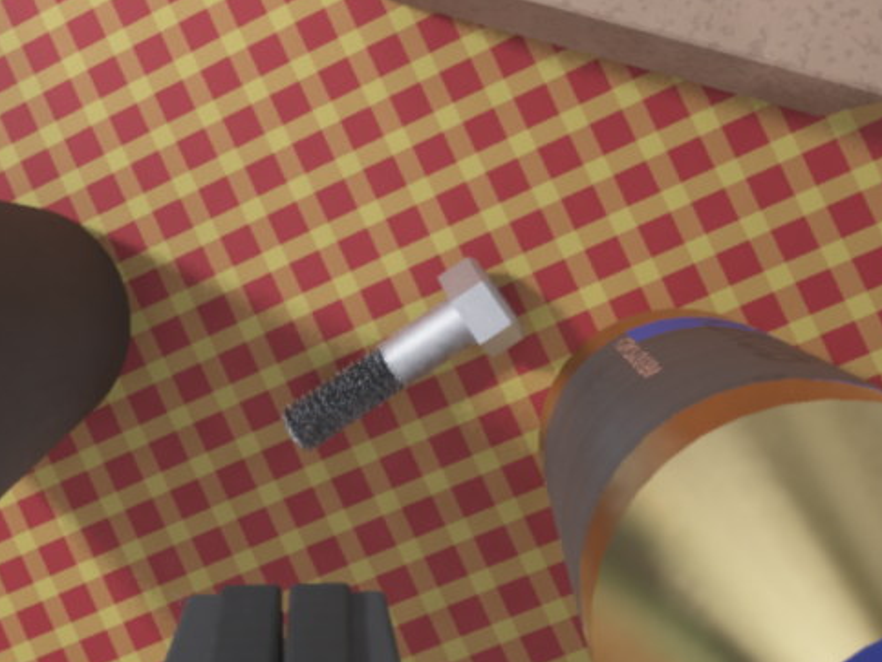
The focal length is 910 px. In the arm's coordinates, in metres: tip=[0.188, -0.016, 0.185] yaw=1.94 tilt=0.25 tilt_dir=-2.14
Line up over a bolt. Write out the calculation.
Bolt: pixel (408, 355)
Where the gripper would land: (380, 414)
Error right in the picture ≈ 0.008 m
Error up in the picture ≈ 0.017 m
Picture right, in the arm's axes = (cos(yaw), sin(yaw)) = (cos(1.94), sin(1.94)) = (-0.361, 0.933)
Picture up, in the arm's axes = (-sin(yaw), cos(yaw)) = (-0.933, -0.361)
Move = error right × picture right + error up × picture up = 0.008 × (-0.361, 0.933) + 0.017 × (-0.933, -0.361) = (-0.019, 0.001) m
Target = tip + move = (0.188, -0.016) + (-0.019, 0.001) = (0.169, -0.015) m
Distance to move = √((-0.019)² + 0.001²) = 0.019 m
Lined up before the move (within 0.02 m)? 0.019 < 0.02, so yes
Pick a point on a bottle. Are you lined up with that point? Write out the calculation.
Bottle: pixel (736, 501)
Where the gripper would land: (380, 414)
Error right in the picture ≈ 0.053 m
Error up in the picture ≈ 0.015 m (as if seen from straight overhead; perspective puts the point's pixel below the landing spot)
Picture right, in the arm's axes = (cos(yaw), sin(yaw)) = (cos(1.94), sin(1.94)) = (-0.361, 0.933)
Picture up, in the arm's axes = (-sin(yaw), cos(yaw)) = (-0.933, -0.361)
Move = error right × picture right + error up × picture up = 0.053 × (-0.361, 0.933) + 0.015 × (-0.933, -0.361) = (-0.033, 0.044) m
Target = tip + move = (0.188, -0.016) + (-0.033, 0.044) = (0.155, 0.028) m
Distance to move = √((-0.033)² + 0.044²) = 0.055 m
Lined up (within 0.02 m)? 0.055 ≥ 0.02, so no
